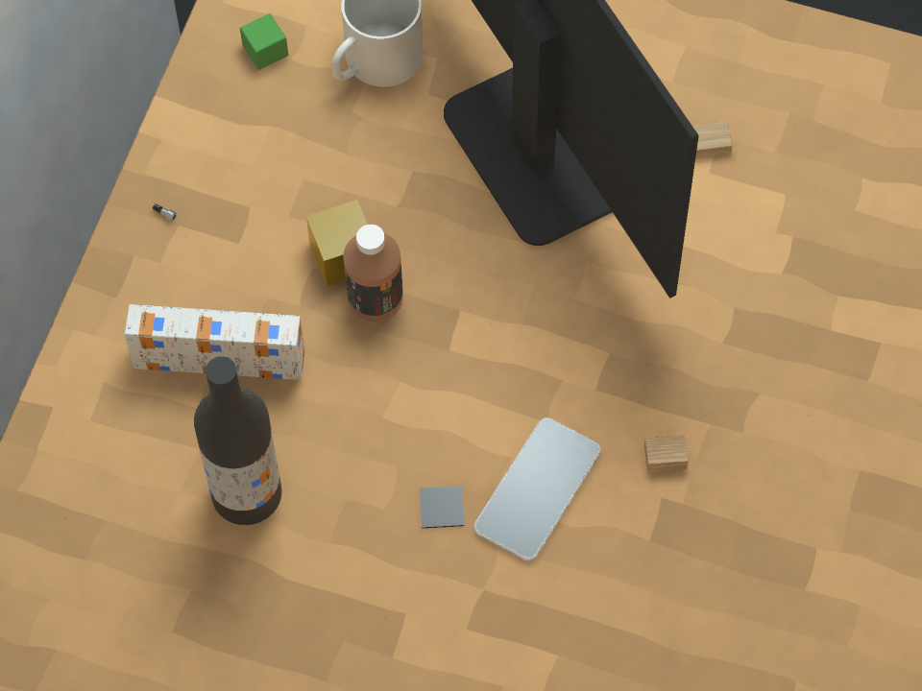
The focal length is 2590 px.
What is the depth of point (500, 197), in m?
2.934
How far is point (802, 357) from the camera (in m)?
2.852
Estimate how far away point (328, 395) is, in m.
2.836
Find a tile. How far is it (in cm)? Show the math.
Pixel: (442, 507)
Edge pixels: (420, 508), (462, 505)
Size in the image = √((462 - 420)² + (508 - 505)²) = 42 px
True size ≈ 4.5 cm
Depth = focal length × true size / size in the image = 2590 × 4.5 / 42 = 277.5 cm
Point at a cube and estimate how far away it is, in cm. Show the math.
Pixel: (264, 41)
Edge pixels: (254, 21), (274, 61)
Size in the image = √((274 - 254)² + (61 - 21)²) = 45 px
True size ≈ 5.2 cm
Depth = focal length × true size / size in the image = 2590 × 5.2 / 45 = 299.3 cm
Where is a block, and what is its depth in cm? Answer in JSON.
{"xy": [333, 237], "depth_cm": 285.6}
